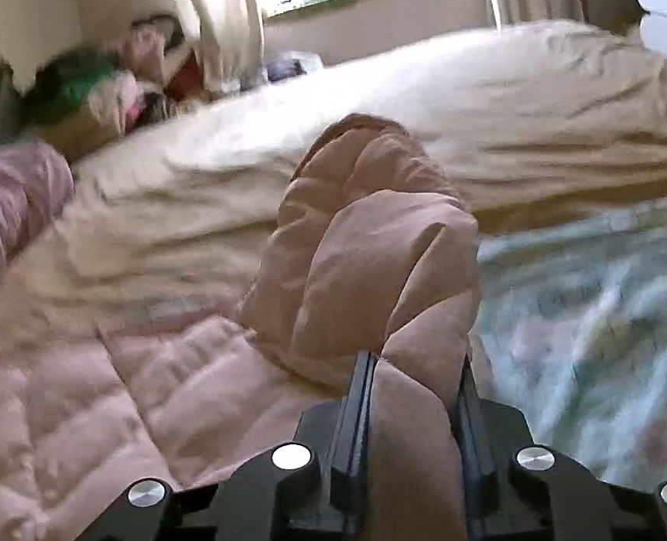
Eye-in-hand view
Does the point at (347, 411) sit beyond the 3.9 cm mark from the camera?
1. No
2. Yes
2
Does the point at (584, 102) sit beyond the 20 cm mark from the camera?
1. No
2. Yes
2
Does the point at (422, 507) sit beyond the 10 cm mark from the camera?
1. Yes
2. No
2
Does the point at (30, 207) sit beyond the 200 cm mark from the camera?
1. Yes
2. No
2
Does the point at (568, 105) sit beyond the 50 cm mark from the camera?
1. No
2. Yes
2
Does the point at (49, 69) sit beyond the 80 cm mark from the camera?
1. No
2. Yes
2
